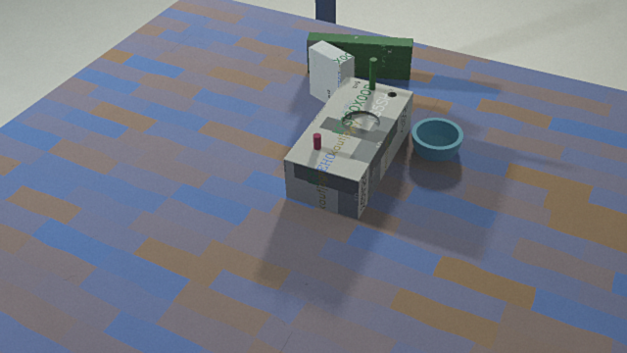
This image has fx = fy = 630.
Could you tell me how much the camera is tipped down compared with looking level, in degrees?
43
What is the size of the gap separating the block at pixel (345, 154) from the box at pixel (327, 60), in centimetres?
0.5
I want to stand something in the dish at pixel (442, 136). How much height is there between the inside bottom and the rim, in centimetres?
1.7
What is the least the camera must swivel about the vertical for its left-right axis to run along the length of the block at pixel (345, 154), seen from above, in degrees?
65
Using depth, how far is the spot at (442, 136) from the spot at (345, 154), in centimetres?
14.2
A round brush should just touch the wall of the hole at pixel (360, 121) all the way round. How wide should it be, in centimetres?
3.8
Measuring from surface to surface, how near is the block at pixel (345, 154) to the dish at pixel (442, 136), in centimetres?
0.9
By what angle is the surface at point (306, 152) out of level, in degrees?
0
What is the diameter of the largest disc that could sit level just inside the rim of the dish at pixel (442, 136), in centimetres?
4.4
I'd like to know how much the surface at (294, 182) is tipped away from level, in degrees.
90
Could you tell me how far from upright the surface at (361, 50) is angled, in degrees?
0
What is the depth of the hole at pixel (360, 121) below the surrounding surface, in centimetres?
0.4
